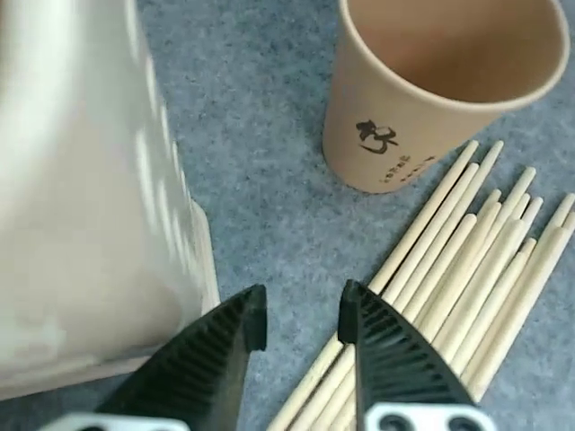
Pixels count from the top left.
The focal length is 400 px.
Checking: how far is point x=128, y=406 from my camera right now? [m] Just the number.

0.080

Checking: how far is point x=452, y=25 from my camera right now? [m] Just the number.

0.170

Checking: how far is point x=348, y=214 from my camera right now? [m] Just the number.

0.203

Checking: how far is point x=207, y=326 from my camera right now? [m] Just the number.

0.106

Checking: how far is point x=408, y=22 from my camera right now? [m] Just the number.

0.166

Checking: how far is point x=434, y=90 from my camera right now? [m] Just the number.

0.205

